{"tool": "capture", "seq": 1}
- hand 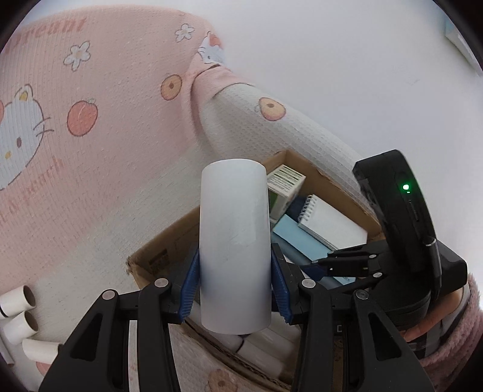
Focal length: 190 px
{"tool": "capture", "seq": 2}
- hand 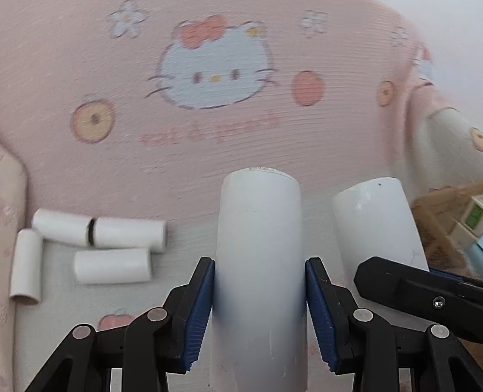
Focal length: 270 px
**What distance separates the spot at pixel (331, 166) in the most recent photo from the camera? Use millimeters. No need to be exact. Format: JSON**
{"answer_mm": 505}

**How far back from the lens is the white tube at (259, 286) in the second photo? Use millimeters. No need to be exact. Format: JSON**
{"answer_mm": 103}

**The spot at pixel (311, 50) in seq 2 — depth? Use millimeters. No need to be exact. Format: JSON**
{"answer_mm": 410}

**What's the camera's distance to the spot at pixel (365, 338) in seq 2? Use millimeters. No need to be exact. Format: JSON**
{"answer_mm": 66}

